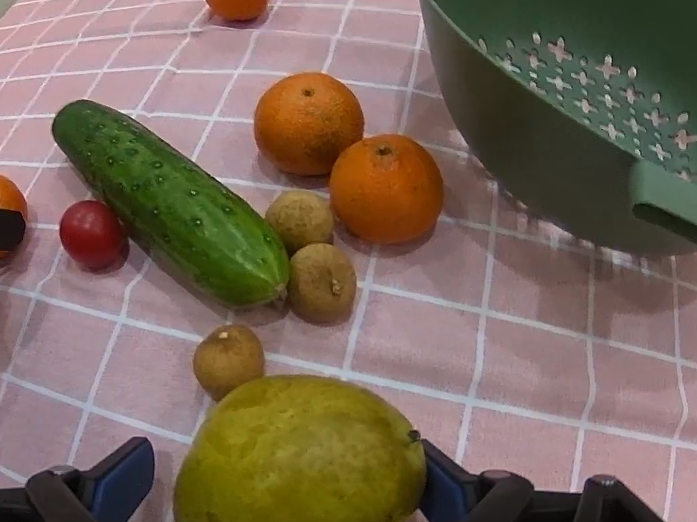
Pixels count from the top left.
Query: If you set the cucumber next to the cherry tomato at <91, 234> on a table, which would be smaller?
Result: cherry tomato
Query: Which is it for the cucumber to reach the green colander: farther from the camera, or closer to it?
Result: closer
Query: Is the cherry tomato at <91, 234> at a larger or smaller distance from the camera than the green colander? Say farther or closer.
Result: farther
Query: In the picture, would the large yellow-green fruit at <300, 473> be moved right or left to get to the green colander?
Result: right
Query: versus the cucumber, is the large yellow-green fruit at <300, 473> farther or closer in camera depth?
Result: closer
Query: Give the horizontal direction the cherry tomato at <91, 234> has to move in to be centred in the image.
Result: right
